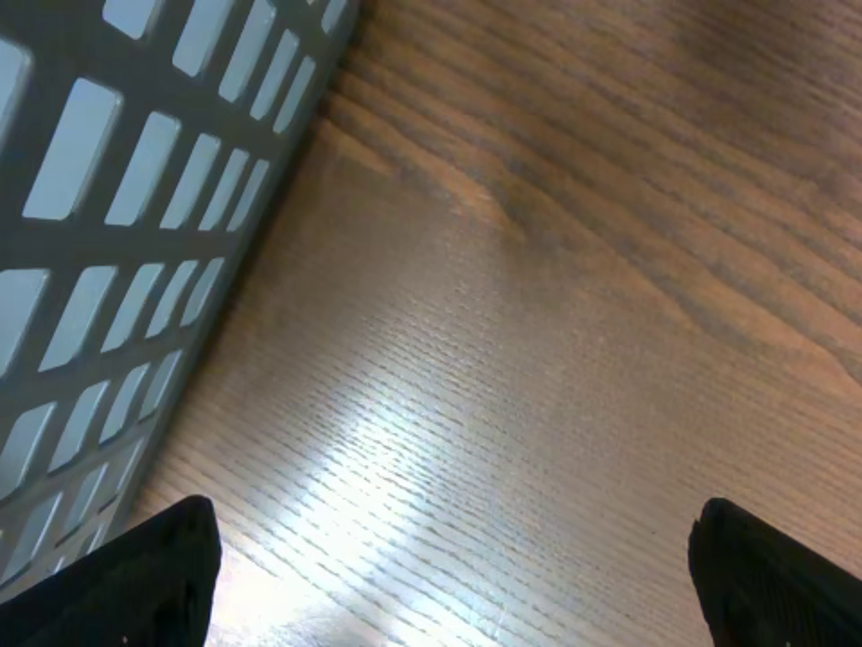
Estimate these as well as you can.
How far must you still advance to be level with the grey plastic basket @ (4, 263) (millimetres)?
23

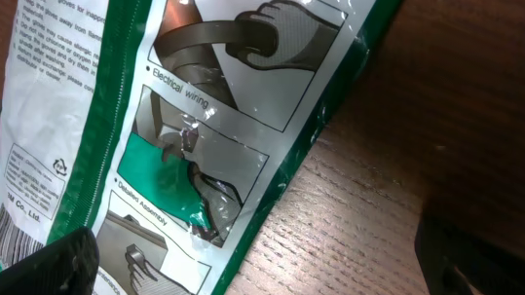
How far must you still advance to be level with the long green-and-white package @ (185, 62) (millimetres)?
29

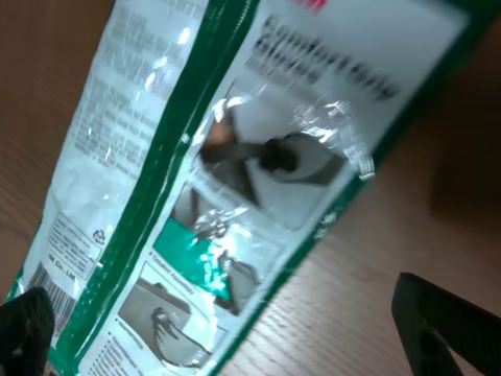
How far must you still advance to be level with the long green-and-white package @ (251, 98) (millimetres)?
59

